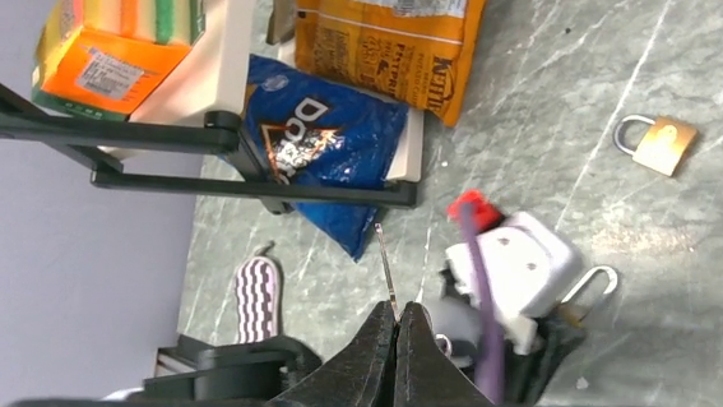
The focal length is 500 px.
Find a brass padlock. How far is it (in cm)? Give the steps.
Pixel: (667, 140)
Edge pixels: (642, 163), (662, 116)
Apparent size = √((662 - 642)² + (163 - 116)²) = 51 px
True size ≈ 3.6 cm
Distance from the camera = focal length · true size / apparent size = 500 · 3.6 / 51 = 35.3 cm
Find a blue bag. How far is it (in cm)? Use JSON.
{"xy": [319, 132], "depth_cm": 51.6}
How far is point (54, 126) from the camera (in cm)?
33.9
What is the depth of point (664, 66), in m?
0.38
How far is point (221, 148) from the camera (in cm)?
35.5
